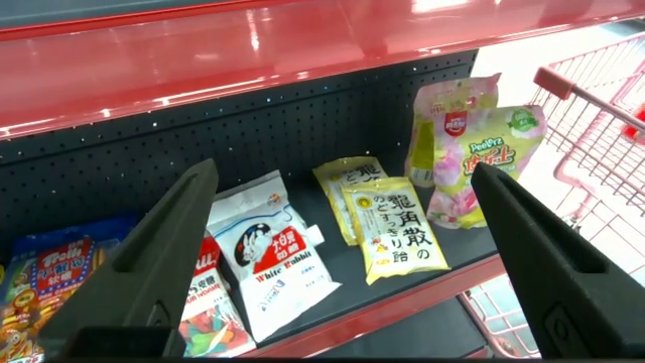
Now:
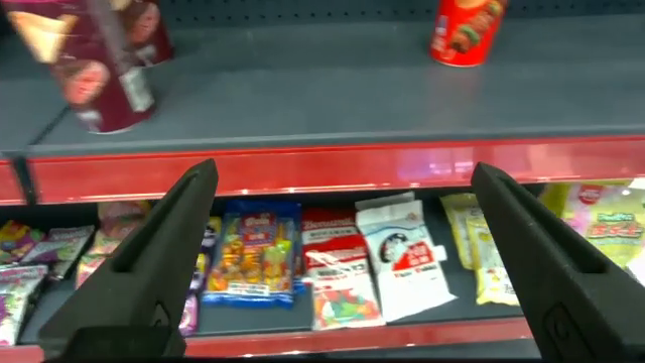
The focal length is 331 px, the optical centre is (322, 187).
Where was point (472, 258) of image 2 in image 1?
[355, 232]
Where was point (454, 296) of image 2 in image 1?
[337, 284]
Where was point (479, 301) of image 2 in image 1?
[369, 281]
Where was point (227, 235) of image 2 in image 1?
[11, 288]
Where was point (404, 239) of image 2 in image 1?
[266, 229]
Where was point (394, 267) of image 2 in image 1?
[256, 269]
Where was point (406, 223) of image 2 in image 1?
[269, 208]
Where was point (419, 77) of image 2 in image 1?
out of view
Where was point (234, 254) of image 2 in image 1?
[20, 314]
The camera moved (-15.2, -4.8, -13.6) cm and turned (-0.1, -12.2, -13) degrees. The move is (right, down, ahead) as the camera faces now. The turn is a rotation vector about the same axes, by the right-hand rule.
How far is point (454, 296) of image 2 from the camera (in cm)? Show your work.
Same point in image 1: (337, 284)
Lens distortion: small
Without the rotation = (337, 284) rotated by (0.1, 12.2, 13) degrees = (386, 295)
Shift in x = 386 − 454 = -68 px
Pixels from centre = 386 − 322 = 64 px
Depth = (focal length × move right − pixels from centre × move ahead) ÷ shift = (331 × (-15.2) − 64 × (-13.6)) ÷ (-68) = (-5031.2 − (-870.4)) ÷ (-68) = -4160.8 ÷ (-68) = 61.2 cm
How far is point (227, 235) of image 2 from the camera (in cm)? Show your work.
Same point in image 1: (11, 288)
Lens distortion: small
Without the rotation = (11, 288) rotated by (0.1, 12.2, 13) degrees = (111, 218)
Shift in x = 111 − 227 = -116 px
Pixels from centre = 111 − 322 = -211 px
Depth = (focal length × move right − pixels from centre × move ahead) ÷ shift = (331 × (-15.2) − (-211) × (-13.6)) ÷ (-116) = (-5031.2 − 2869.6) ÷ (-116) = -7900.8 ÷ (-116) = 68.1 cm
